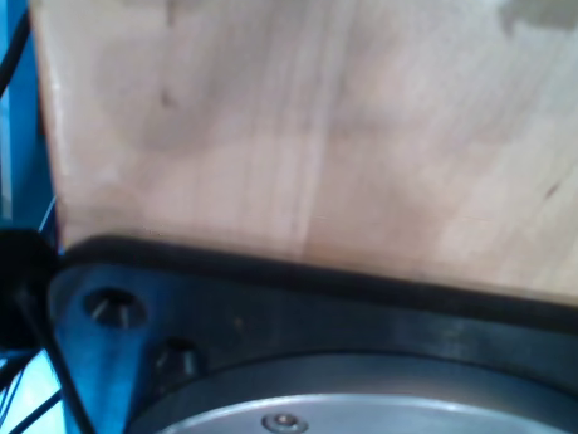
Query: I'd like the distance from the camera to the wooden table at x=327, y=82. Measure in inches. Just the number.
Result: 4.1
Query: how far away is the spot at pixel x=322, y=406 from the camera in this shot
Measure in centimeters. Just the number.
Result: 13.7
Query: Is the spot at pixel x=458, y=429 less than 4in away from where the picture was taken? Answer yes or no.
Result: No.
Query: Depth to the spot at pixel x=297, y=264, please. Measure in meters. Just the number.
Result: 0.133
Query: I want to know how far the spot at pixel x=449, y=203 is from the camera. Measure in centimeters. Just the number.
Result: 12.0
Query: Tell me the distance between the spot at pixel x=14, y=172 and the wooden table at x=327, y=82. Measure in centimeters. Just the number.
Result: 111.9
